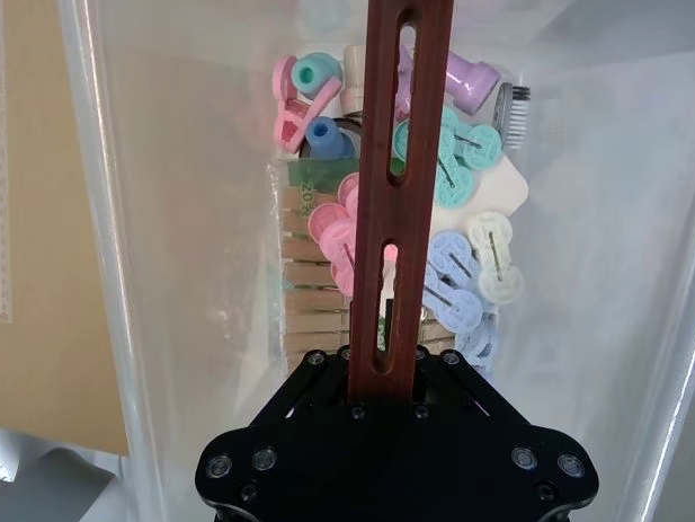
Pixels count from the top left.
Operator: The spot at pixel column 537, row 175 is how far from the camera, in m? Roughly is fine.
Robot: 0.31 m.
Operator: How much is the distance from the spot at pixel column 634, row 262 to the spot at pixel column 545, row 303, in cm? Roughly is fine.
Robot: 7 cm.
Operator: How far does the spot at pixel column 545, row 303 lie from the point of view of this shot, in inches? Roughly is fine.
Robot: 13 in.
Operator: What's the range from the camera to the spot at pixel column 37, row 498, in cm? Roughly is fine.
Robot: 47 cm.
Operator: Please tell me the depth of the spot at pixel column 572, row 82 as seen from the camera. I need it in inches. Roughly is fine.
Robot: 11 in.
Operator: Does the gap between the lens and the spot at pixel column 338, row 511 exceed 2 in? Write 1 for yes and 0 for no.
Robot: 1
